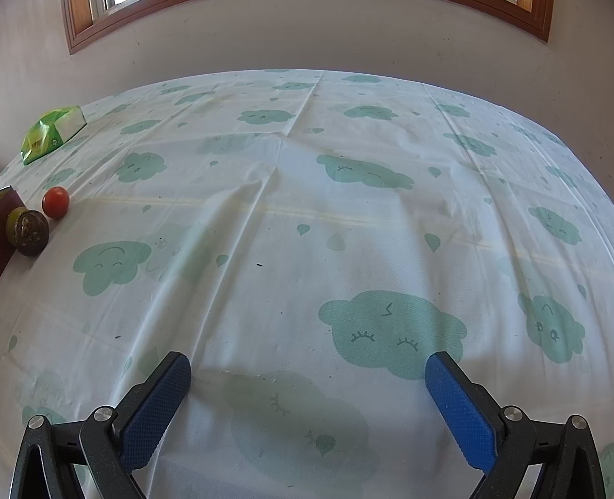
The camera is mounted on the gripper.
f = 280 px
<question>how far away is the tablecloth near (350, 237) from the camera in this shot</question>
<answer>15.8 cm</answer>
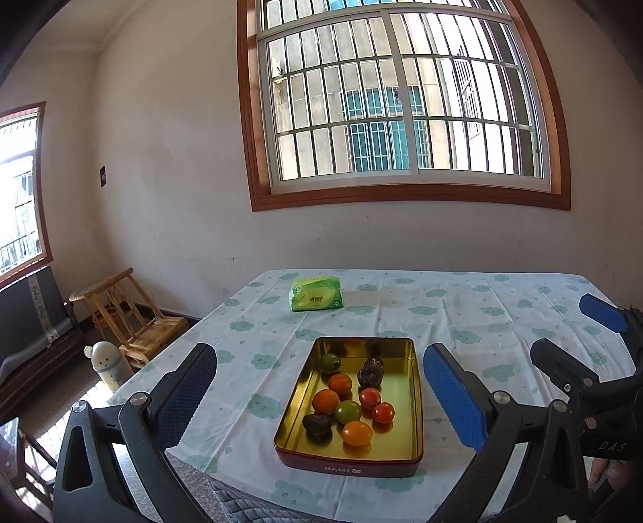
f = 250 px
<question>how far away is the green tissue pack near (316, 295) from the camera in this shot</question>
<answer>62.3 cm</answer>
